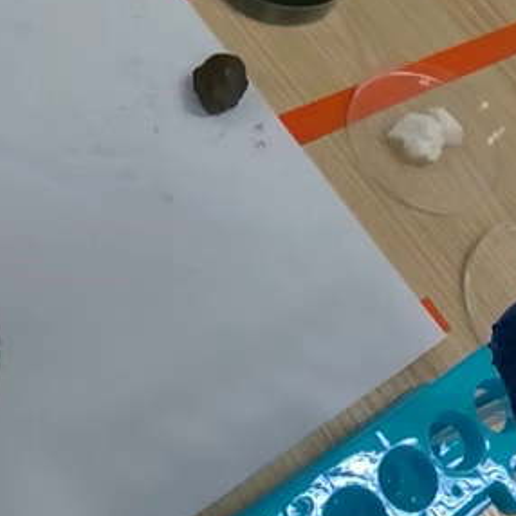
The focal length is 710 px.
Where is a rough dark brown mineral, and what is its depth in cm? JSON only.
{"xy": [221, 80], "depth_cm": 32.6}
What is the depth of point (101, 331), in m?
0.277
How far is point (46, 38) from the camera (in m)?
0.325
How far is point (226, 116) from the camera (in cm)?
34.0
